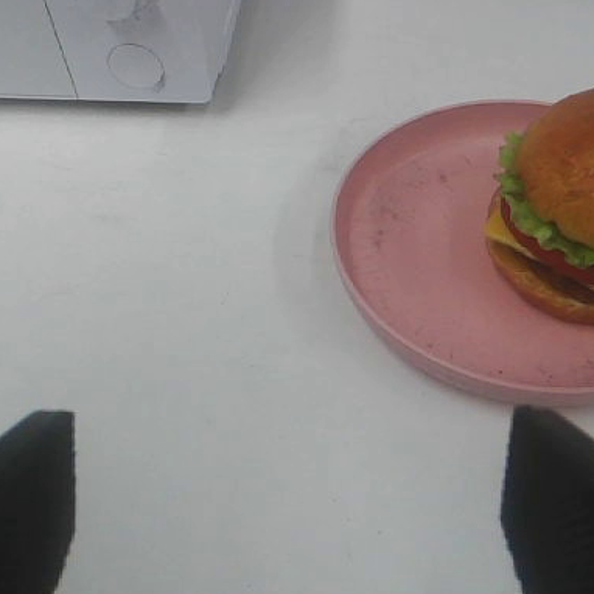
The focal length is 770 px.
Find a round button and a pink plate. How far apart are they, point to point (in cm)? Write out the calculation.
Round button: pixel (137, 67), depth ≈ 50.7 cm
Pink plate: pixel (423, 283), depth ≈ 43.2 cm
Offset in the image plane ≈ 22.2 cm
Depth offset = 50.7 - 43.2 = 7.5 cm
Total distance = √(offset in the image plane² + depth offset²) = √(22.2² + 7.5²) = 23.4 cm
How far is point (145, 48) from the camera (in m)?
0.494
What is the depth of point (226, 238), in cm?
46.7
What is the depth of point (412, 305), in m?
0.423
